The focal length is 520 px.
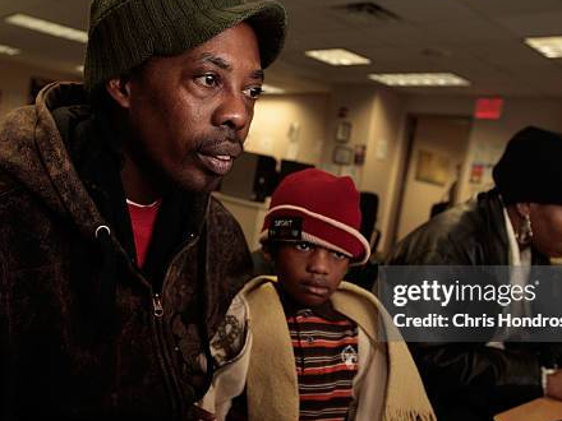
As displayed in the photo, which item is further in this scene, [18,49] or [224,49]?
[18,49]

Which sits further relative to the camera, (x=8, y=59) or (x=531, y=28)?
(x=8, y=59)

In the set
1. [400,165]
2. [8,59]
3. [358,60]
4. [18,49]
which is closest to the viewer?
[358,60]

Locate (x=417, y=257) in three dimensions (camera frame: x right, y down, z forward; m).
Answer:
(0.41, 0.14, 1.55)

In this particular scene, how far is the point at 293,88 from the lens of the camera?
368 inches

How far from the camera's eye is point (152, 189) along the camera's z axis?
3.21ft

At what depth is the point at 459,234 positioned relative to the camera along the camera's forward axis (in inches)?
62.0

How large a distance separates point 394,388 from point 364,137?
7.09 metres

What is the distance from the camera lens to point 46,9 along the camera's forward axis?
645 centimetres

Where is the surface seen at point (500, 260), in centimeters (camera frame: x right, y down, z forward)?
(69, 16, 159)

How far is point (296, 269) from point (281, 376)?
261 mm

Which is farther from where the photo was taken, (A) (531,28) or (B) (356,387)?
(A) (531,28)

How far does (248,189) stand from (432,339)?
3.23 meters

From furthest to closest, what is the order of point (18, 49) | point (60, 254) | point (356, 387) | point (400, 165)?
point (18, 49) → point (400, 165) → point (356, 387) → point (60, 254)

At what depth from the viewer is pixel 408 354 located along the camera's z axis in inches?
47.9

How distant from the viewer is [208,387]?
103 cm

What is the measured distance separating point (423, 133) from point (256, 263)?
7307 millimetres

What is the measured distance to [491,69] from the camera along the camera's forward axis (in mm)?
5785

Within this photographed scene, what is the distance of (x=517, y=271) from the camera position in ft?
5.39

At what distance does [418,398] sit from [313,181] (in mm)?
581

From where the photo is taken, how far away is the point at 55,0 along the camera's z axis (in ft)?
19.5

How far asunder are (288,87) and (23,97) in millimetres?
7866

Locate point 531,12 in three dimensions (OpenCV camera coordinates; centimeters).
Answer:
(191, -151, 383)
